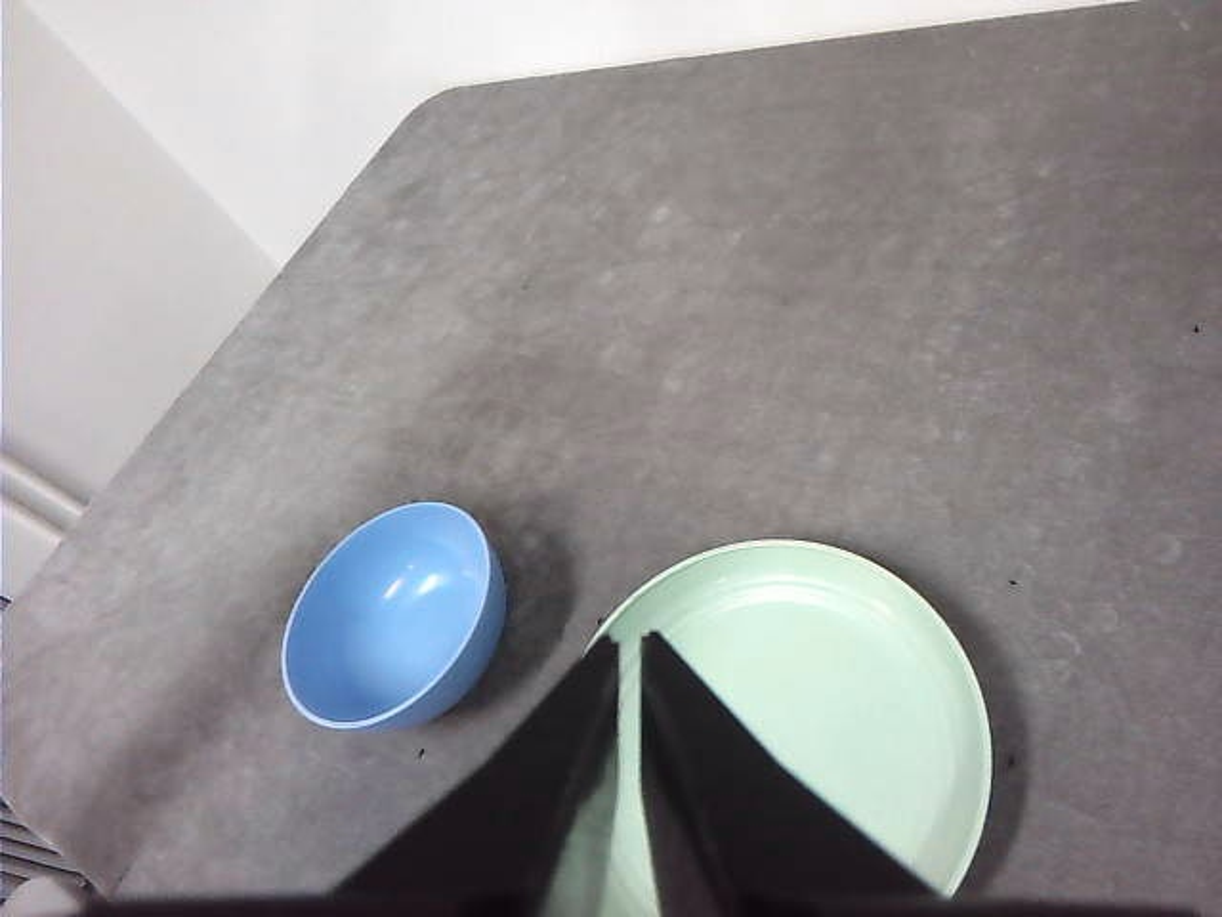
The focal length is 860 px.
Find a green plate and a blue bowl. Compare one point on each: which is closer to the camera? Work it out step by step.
Green plate: pixel (821, 688), depth: about 40.6 cm
Blue bowl: pixel (392, 614), depth: about 53.0 cm
Compare the depths: 40.6 < 53.0
Answer: green plate
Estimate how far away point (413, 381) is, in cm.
68.1
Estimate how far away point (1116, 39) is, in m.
0.572
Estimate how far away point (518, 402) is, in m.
0.615
